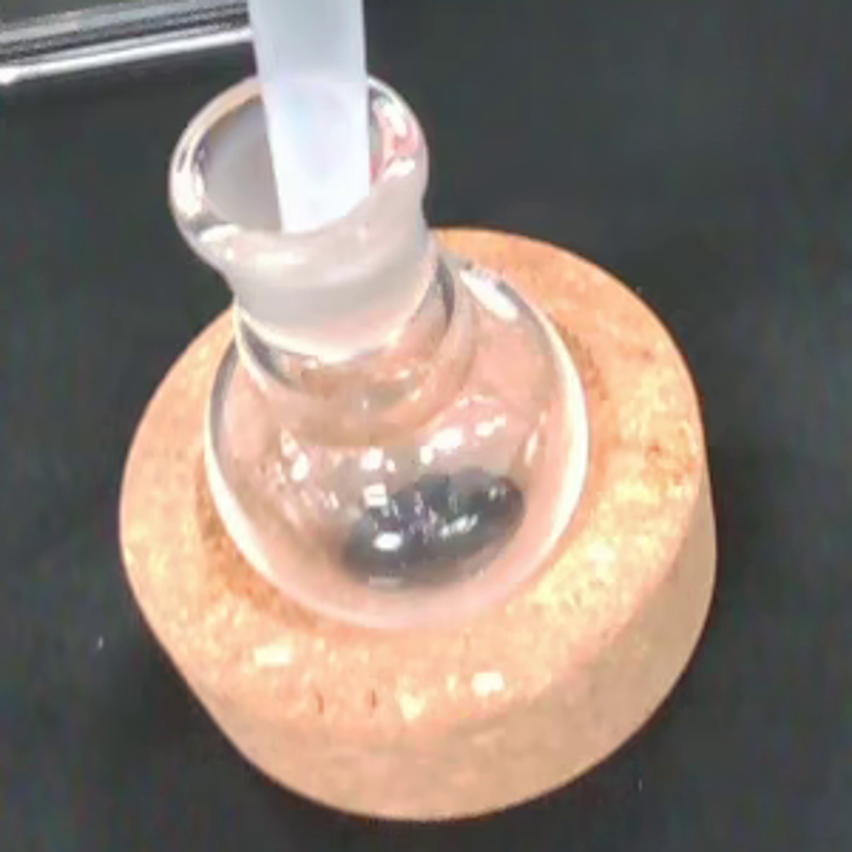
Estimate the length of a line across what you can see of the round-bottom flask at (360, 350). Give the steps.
Real span ≈ 4.2 cm
Edges: (219, 369), (548, 326)
Span in the image = √((548 − 219)² + (369 − 326)²) = 332 px
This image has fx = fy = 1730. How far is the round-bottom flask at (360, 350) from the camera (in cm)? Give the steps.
Distance from the camera = focal length × real span / span in the image = 1730 × 4.2 / 332 = 21.9 cm
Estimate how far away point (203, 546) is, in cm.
22.5
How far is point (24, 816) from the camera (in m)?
0.239
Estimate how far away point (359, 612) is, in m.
0.215
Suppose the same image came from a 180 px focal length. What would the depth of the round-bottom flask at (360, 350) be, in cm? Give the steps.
Distance from the camera = focal length × real span / span in the image = 180 × 4.2 / 332 = 2.3 cm
